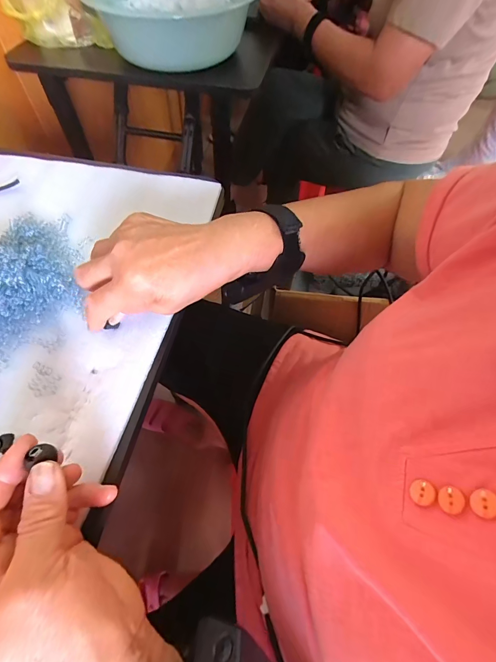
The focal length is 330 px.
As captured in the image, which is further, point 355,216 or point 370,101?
point 370,101

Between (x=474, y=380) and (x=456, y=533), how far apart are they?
75 millimetres

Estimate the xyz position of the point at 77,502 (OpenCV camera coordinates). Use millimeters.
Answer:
(-112, 111, 214)

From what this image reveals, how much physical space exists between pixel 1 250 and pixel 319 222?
305 millimetres

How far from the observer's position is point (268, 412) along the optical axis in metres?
0.402

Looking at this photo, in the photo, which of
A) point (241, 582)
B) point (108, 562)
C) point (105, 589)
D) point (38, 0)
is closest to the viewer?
point (105, 589)

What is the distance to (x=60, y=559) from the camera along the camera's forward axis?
0.169m

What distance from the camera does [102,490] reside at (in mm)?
215

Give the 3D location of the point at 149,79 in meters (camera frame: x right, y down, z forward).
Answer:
(-0.173, -0.439, 0.539)

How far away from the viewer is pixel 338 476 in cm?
21.3

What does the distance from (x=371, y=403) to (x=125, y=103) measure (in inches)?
31.47

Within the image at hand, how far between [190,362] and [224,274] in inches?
9.47

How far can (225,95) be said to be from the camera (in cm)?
54.7

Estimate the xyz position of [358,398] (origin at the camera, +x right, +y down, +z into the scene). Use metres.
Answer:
(0.075, 0.046, 0.230)

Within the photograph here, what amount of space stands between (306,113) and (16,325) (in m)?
0.856

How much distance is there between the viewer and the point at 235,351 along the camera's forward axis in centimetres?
48.4

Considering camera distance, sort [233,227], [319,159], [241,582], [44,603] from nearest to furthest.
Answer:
1. [44,603]
2. [233,227]
3. [241,582]
4. [319,159]

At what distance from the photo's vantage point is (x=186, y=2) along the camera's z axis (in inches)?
19.88

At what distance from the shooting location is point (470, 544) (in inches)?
6.20

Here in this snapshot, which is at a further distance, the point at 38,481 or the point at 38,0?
the point at 38,0

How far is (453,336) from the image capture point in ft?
0.658

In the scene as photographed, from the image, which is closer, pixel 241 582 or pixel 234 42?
pixel 241 582

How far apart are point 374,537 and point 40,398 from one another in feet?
0.833
